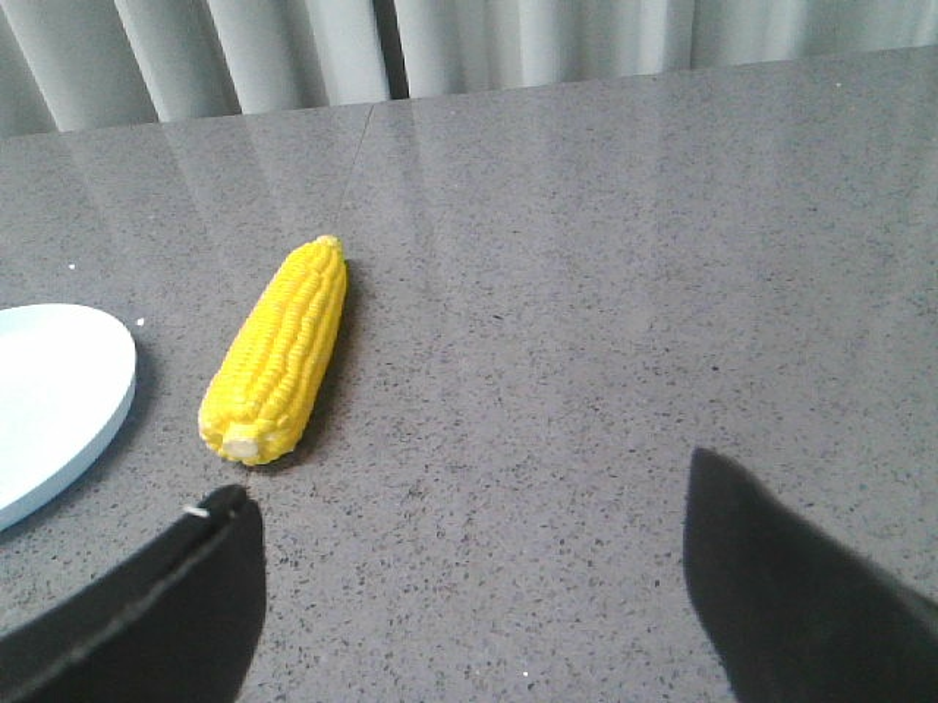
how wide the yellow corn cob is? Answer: 4.7 cm
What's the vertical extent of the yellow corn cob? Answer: 4.6 cm
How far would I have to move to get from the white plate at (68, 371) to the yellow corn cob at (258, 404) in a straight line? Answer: 16.8 cm
